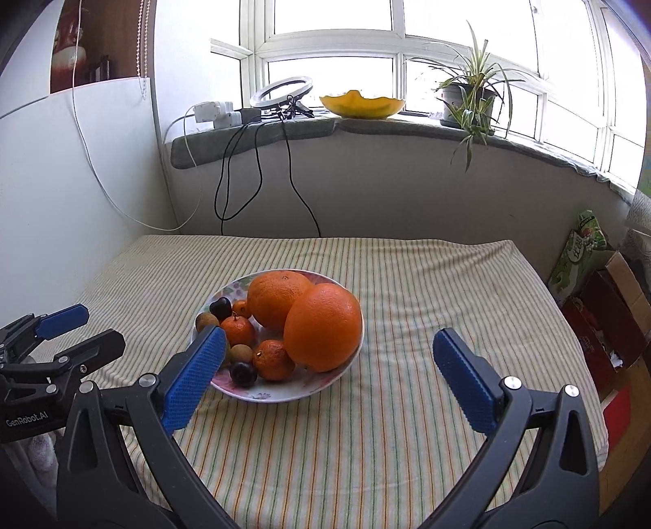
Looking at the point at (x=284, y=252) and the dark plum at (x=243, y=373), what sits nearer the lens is the dark plum at (x=243, y=373).
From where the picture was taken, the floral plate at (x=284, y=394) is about 0.176m away.
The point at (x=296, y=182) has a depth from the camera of 0.520m.
